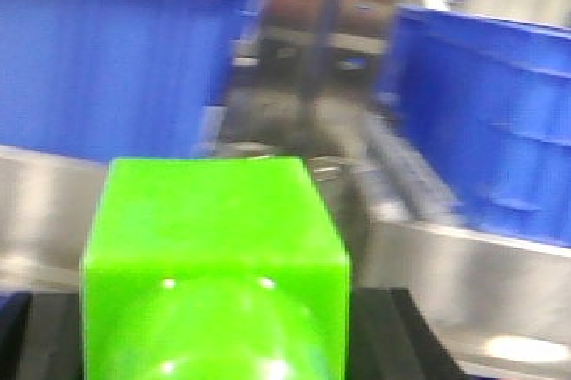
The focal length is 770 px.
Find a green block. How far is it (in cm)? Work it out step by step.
Pixel: (215, 235)
Edge pixels: (84, 346), (348, 342)
Size in the image = √((348 − 84)² + (346 − 342)²) = 264 px
Actual size ≈ 3.3 cm
Distance from the camera = focal length × actual size / size in the image = 770 × 3.3 / 264 = 9.6 cm
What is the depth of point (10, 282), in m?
0.528
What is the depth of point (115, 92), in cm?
54.4
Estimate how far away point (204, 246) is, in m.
0.094
